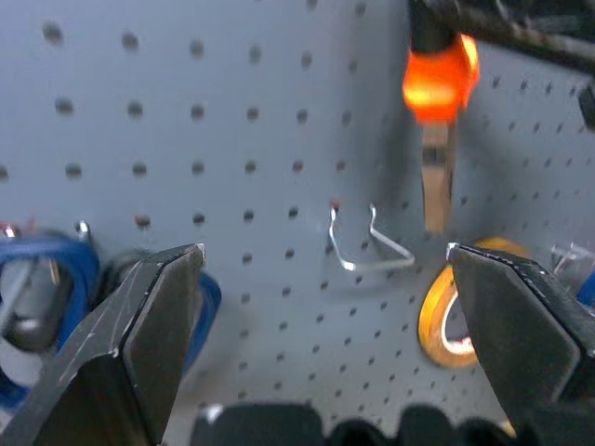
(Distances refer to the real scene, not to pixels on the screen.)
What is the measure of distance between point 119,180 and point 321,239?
0.11 metres

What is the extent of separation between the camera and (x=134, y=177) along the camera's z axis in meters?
0.16

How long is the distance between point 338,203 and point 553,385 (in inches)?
5.82

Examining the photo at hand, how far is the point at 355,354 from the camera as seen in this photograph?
255 millimetres

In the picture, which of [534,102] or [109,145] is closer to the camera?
[109,145]

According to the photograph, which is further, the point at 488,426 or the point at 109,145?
the point at 109,145

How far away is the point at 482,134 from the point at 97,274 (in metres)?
0.23

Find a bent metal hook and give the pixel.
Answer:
[375, 265]

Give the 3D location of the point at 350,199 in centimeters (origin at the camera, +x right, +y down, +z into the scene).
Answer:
(3.1, -1.4, 20.8)

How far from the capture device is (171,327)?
0.08 meters

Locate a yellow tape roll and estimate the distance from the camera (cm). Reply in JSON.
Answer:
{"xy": [447, 321], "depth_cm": 28.4}

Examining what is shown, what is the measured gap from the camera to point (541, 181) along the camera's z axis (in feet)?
0.90

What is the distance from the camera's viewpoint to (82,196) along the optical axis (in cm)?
15.1

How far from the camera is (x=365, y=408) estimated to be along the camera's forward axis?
0.916ft

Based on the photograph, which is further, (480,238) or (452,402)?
(452,402)

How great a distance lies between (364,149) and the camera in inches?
7.89

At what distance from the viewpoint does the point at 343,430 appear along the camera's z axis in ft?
0.19

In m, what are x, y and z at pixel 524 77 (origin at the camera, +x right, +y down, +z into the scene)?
(0.147, -0.095, 0.233)

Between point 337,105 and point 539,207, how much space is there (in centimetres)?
20.2
